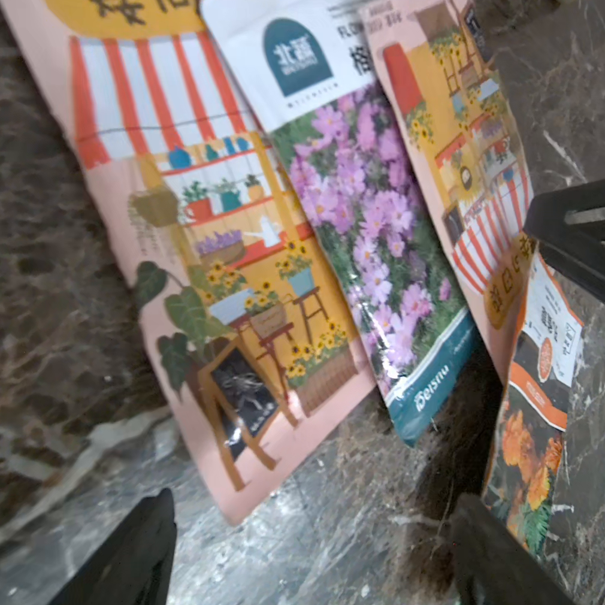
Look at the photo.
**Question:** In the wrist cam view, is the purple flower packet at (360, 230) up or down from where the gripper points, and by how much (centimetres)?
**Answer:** Estimate: 3.7 cm up.

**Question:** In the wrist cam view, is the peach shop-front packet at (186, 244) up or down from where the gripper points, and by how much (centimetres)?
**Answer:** Estimate: 4.6 cm up.

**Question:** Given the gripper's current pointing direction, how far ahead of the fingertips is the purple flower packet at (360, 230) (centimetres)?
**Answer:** Looks like 8.9 cm.

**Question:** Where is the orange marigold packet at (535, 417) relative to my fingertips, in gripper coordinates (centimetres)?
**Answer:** Using the gripper's own axes, the move from the fingertips to the orange marigold packet at (535, 417) is 12.5 cm right, 6.9 cm down and 10.5 cm forward.

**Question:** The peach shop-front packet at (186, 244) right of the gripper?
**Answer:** no

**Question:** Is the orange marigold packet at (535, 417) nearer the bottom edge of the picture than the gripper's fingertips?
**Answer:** No.

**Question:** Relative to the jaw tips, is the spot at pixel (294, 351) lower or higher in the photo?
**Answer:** The spot at pixel (294, 351) is higher in the photo.

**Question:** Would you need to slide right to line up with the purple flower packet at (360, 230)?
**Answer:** yes

